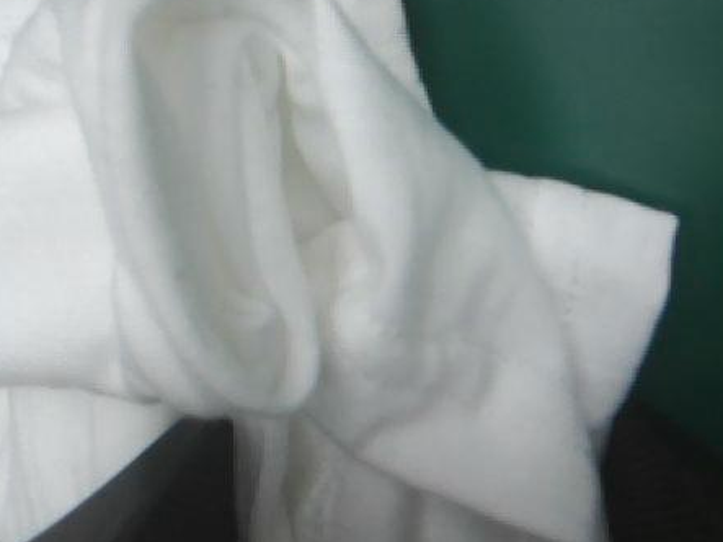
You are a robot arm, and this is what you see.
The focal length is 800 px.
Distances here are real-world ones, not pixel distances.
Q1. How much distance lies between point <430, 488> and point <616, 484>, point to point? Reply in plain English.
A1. ~27 millimetres

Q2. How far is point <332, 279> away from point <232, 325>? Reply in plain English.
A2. My estimate is 14 millimetres.

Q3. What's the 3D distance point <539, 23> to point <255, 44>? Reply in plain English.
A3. That's roughly 38 millimetres.

